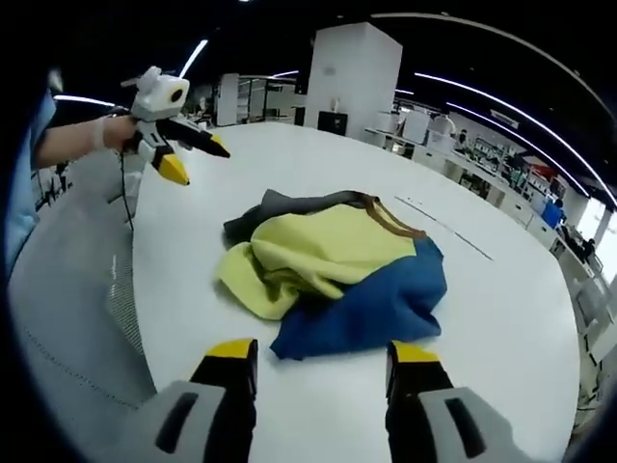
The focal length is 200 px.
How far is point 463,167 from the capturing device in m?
1.665

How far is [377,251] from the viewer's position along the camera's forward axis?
29.1cm

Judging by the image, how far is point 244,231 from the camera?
0.270 meters

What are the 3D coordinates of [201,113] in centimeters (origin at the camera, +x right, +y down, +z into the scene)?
(-319.0, -366.6, 400.8)

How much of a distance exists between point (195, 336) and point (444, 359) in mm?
264

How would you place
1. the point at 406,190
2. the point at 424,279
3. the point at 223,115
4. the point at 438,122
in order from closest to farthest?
1. the point at 424,279
2. the point at 406,190
3. the point at 438,122
4. the point at 223,115

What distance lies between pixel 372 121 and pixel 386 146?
0.474m

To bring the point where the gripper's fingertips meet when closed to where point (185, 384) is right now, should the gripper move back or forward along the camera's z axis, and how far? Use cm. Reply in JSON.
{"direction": "back", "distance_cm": 7.5}

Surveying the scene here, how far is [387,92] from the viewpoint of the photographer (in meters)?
2.358

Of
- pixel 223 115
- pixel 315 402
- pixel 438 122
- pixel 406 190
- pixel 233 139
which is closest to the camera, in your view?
pixel 315 402

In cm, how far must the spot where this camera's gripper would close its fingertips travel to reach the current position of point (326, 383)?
6.7

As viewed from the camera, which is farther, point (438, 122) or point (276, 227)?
point (438, 122)

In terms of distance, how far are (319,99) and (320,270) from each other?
3.224 m

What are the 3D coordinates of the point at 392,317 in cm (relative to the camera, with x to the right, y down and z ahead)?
(6.8, 6.4, 16.9)

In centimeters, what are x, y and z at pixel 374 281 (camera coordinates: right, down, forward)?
(5.4, 3.3, 19.0)

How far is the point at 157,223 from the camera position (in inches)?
11.30

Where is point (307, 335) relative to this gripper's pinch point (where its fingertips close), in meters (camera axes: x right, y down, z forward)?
(-0.021, 0.020, 0.035)

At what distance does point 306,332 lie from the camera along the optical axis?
165 millimetres

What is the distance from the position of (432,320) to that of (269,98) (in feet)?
22.027

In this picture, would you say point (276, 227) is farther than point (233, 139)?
No

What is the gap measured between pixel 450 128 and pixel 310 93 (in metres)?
2.886

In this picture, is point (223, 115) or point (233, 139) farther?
point (223, 115)

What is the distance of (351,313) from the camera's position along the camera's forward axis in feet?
0.566

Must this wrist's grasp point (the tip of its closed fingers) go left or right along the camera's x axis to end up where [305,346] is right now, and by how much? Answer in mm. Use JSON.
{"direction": "left", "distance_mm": 23}

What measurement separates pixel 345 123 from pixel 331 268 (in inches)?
108.22

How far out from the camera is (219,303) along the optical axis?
0.645ft

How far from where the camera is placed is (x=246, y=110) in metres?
4.954
